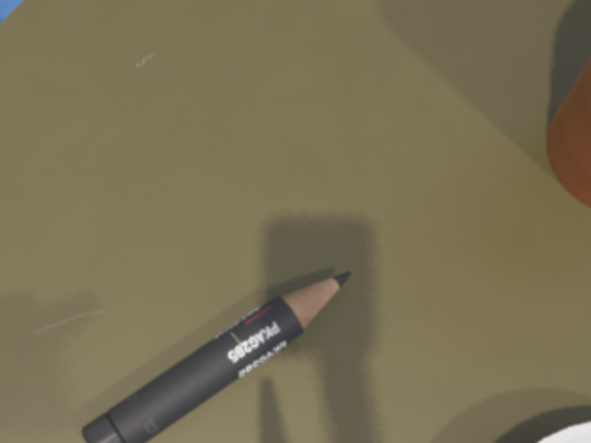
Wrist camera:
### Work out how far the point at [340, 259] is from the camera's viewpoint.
around 24 centimeters

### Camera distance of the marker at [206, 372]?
around 21 centimeters

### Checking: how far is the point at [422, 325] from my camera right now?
around 24 centimeters

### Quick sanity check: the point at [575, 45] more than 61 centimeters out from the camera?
no

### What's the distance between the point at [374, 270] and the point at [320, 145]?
around 5 centimeters

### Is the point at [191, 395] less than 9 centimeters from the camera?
no

